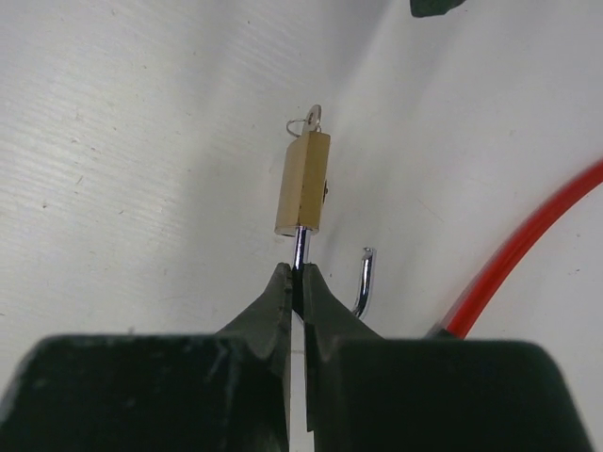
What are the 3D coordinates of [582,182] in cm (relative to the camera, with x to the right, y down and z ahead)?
(19.6, -3.3, 25.4)

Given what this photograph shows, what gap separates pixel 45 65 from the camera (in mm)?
178

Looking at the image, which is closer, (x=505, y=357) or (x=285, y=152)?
(x=505, y=357)

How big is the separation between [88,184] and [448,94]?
216mm

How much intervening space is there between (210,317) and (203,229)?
52 millimetres

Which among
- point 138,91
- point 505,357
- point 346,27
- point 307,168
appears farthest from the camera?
point 346,27

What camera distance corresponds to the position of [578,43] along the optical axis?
247 mm

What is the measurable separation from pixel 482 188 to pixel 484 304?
0.253 ft

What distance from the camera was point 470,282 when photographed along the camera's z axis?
0.252 metres

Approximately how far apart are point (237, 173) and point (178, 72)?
0.060 m

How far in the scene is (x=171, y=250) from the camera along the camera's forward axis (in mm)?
203

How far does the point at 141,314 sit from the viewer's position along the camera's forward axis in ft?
0.669

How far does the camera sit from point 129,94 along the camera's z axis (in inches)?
7.39

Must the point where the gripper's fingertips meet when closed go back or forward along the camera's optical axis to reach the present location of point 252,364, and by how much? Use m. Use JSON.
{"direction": "back", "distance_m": 0.108}

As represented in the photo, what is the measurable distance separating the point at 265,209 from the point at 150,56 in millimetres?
100

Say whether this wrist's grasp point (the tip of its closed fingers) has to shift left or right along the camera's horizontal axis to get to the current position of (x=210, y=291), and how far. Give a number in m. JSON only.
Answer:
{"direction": "left", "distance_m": 0.052}

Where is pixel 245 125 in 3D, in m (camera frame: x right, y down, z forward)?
(-0.032, -0.057, 0.203)

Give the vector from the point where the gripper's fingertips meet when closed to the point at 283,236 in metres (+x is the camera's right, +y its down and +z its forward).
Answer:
(-0.010, -0.013, 0.067)

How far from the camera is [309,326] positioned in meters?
0.086

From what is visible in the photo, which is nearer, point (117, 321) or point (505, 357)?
point (505, 357)

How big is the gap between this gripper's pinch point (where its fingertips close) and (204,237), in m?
0.079

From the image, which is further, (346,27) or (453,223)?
(453,223)

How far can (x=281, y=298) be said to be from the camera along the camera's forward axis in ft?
0.338

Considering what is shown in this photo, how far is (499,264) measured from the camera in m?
0.245

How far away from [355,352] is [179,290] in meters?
0.190

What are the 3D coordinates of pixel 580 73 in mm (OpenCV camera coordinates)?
(192, -107, 250)

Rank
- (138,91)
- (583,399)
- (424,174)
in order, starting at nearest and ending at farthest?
(138,91), (424,174), (583,399)
